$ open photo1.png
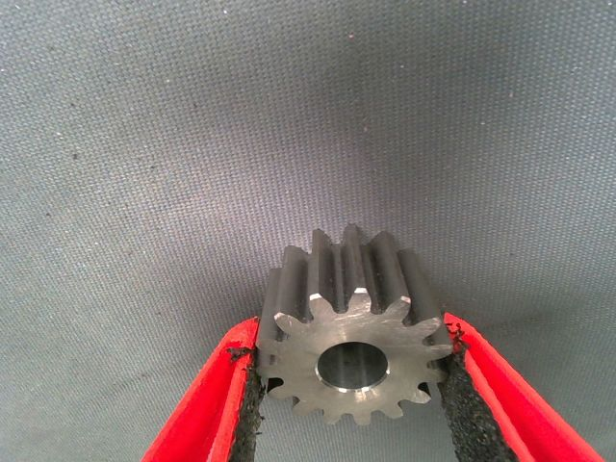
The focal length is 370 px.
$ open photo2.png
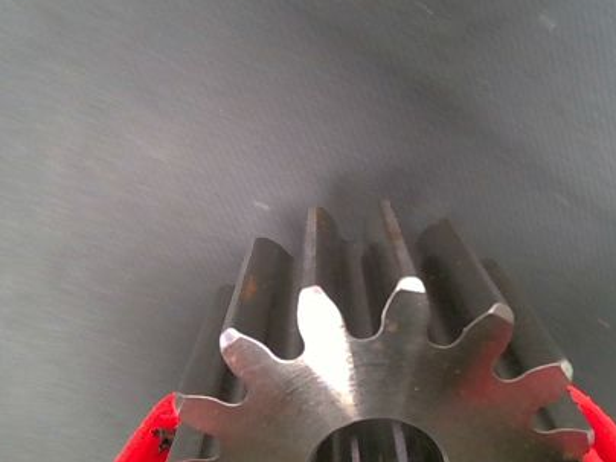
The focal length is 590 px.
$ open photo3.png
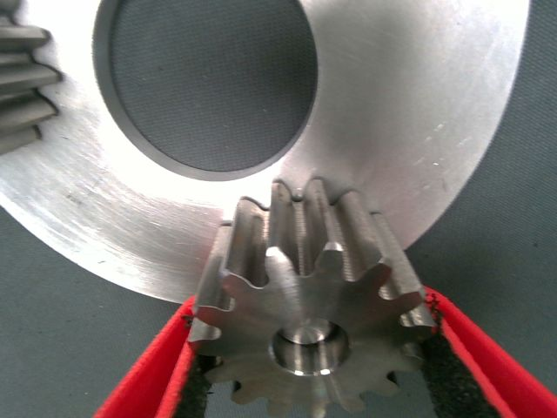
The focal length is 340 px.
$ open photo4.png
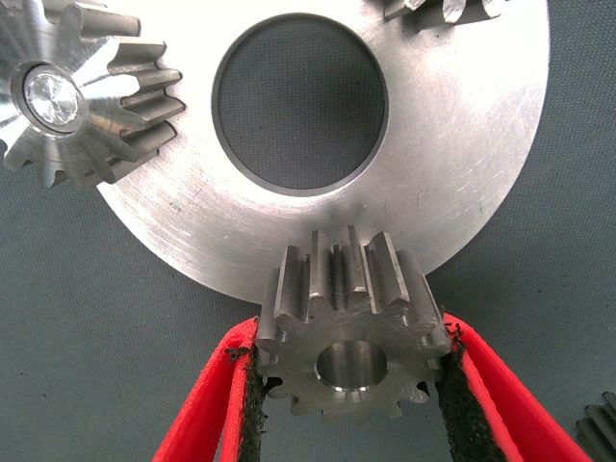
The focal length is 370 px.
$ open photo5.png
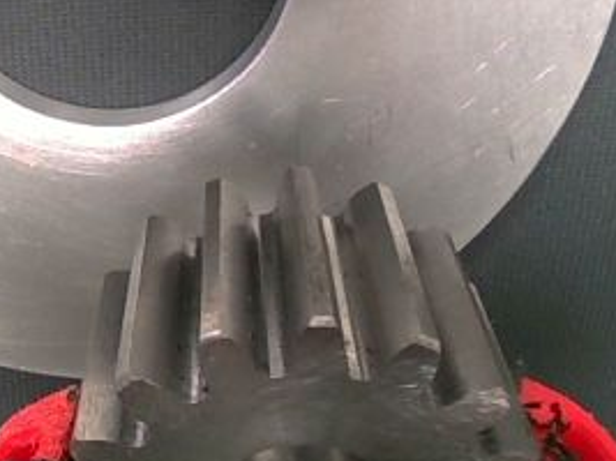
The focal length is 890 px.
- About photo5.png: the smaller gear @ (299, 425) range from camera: 0.077 m
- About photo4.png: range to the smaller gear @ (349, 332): 0.075 m
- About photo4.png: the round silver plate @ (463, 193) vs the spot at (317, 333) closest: the spot at (317, 333)
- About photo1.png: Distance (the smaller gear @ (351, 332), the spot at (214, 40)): 0.063 m
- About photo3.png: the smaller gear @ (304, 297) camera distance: 0.065 m
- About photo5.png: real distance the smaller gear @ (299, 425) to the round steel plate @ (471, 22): 0.066 m
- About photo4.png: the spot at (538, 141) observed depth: 0.114 m
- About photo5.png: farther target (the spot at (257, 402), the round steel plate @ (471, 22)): the round steel plate @ (471, 22)
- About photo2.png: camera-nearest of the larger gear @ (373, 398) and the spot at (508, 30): the larger gear @ (373, 398)
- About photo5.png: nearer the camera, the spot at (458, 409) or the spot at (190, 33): the spot at (458, 409)
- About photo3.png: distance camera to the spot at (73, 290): 0.112 m
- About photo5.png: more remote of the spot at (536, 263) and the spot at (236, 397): the spot at (536, 263)
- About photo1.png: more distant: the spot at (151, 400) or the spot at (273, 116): the spot at (151, 400)
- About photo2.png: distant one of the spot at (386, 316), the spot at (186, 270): the spot at (186, 270)
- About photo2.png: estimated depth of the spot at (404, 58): 0.104 m
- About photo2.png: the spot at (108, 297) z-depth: 0.116 m
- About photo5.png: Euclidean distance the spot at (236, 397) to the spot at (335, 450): 0.011 m
